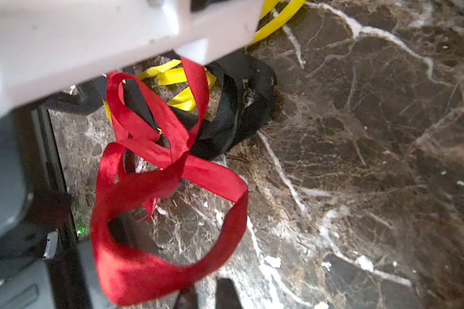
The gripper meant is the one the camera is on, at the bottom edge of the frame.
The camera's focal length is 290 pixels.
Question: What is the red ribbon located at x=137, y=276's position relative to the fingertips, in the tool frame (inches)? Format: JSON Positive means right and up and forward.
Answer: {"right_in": -0.7, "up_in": 0.9, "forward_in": -0.5}

